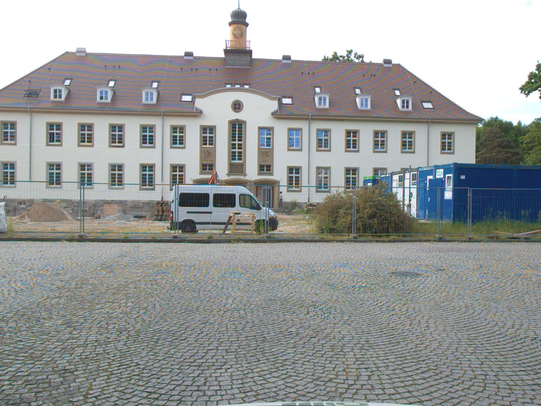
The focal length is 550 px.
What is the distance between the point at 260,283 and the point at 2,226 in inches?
619

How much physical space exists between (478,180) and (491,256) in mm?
11240

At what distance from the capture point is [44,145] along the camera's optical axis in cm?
5435

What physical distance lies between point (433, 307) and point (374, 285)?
89.7 inches

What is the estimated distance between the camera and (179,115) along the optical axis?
2159 inches

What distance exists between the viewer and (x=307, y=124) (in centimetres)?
5573

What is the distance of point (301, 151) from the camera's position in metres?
55.7

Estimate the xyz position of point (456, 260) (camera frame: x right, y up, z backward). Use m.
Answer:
(4.74, -1.40, -13.72)

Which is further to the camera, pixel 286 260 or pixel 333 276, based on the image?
pixel 286 260

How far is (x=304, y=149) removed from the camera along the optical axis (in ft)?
183

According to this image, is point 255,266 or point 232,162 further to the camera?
point 232,162

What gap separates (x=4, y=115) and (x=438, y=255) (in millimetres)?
50458

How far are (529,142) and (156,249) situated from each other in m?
68.5

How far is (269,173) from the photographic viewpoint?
55.6 metres

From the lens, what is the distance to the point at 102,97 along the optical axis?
55486mm

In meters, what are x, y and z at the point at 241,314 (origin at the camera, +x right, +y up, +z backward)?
(-0.37, -1.39, -7.16)

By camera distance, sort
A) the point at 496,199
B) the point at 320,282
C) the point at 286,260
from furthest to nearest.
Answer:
the point at 496,199 → the point at 286,260 → the point at 320,282

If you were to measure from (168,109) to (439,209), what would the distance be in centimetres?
3469

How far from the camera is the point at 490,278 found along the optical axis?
10730mm

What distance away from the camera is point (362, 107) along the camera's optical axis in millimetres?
57062

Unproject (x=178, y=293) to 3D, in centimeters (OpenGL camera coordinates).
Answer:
(-148, -138, -889)

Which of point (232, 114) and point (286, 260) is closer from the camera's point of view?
point (286, 260)

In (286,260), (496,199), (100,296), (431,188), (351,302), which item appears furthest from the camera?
(431,188)
